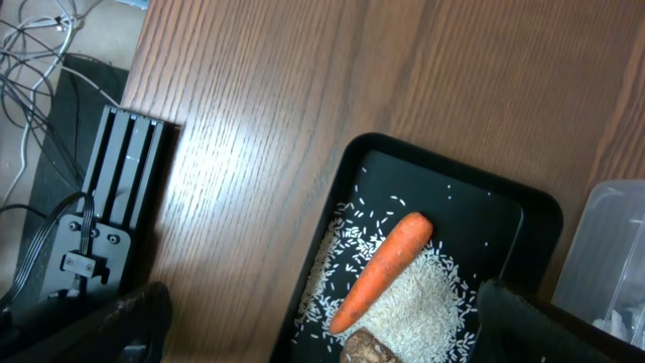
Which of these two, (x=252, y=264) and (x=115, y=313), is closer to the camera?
(x=115, y=313)

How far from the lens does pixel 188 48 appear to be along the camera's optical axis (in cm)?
31.0

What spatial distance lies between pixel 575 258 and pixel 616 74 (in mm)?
172

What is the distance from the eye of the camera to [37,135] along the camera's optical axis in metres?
1.13

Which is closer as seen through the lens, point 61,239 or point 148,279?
point 61,239

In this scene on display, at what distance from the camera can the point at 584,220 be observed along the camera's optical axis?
29.4 cm

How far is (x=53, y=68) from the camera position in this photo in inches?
44.11

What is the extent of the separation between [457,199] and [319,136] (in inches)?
5.47

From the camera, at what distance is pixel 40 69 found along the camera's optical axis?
3.682 feet

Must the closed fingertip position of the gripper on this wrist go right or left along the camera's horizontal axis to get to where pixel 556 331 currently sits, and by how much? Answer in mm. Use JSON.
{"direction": "right", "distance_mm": 48}

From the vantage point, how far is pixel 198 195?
0.32 meters

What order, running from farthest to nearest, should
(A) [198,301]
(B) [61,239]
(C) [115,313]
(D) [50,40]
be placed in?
(D) [50,40], (A) [198,301], (B) [61,239], (C) [115,313]

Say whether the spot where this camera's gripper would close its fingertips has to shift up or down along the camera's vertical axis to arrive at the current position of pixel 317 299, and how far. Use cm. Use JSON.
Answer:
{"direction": "down", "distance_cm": 7.8}

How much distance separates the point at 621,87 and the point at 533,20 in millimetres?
100

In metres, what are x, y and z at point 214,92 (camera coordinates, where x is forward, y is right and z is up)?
(0.311, -0.106, 0.086)

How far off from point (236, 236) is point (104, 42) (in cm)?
116.6

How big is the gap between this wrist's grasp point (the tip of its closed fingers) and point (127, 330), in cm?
4.9

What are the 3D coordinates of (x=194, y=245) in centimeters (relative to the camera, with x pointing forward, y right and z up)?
(31.7, -12.7, -6.1)

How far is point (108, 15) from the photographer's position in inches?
43.46

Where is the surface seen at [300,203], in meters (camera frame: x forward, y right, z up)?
(0.311, -0.023, -0.020)

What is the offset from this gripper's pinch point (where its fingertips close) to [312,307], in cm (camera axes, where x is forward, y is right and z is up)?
(21.4, -1.1, -8.4)

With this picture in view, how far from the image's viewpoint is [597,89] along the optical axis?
296 mm

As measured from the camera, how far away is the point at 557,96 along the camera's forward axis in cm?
29.8

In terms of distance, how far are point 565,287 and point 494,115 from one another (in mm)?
169

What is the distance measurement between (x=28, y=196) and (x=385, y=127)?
1.38 m

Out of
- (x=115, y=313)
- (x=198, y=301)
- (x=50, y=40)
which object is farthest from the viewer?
(x=50, y=40)

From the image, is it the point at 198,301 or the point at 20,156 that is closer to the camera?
the point at 198,301
